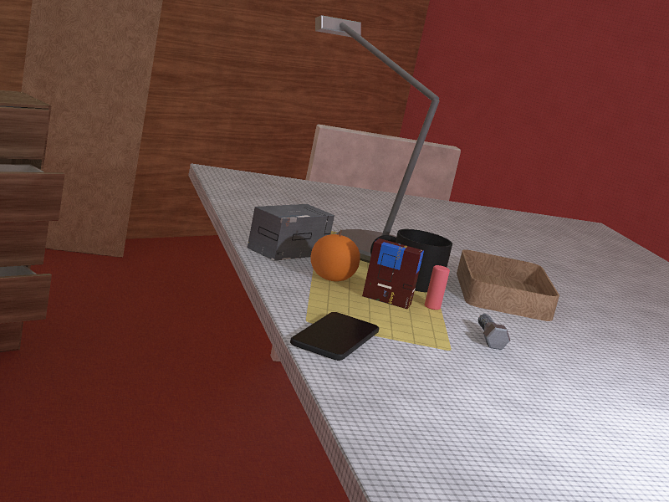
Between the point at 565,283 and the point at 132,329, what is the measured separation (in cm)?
175.3

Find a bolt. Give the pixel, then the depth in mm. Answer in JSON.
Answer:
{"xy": [493, 332], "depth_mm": 1425}

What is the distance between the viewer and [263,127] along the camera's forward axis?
14.644 ft

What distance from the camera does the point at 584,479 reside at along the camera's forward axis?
1086 millimetres

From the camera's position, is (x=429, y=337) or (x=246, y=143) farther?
(x=246, y=143)

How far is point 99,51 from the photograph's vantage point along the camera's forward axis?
365.7 cm

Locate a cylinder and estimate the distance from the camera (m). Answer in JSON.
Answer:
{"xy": [436, 287], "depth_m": 1.539}

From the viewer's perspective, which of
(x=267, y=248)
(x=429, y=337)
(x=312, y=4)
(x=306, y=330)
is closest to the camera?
(x=306, y=330)

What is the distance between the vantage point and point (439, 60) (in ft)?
16.058

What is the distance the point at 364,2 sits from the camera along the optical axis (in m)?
4.629

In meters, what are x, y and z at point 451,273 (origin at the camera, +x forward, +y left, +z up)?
(1.774, -0.202, -0.038)

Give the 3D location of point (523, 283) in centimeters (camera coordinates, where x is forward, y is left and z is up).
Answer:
(179.5, -33.1, -5.7)

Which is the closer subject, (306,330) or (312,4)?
(306,330)

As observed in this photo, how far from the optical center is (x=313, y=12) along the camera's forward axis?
4.443m

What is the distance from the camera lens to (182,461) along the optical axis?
8.199ft

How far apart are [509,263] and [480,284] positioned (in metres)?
0.204

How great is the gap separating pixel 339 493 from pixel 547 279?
102.6 cm

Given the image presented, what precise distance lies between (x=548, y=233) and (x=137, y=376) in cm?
128.9

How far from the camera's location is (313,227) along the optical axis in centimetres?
166.9
